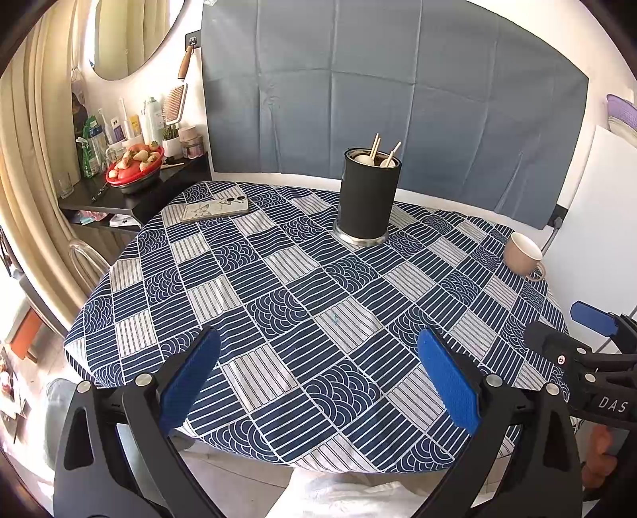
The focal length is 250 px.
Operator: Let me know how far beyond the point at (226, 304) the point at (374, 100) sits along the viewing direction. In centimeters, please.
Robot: 15.1cm
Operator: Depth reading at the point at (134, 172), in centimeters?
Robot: 44.1cm
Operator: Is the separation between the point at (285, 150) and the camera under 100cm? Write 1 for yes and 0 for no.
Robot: 1
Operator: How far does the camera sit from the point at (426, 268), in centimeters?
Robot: 43.1cm
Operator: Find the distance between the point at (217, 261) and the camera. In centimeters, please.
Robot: 41.6cm
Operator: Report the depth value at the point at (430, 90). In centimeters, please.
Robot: 44.7cm
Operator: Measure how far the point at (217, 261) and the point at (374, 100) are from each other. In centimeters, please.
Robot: 51.4cm
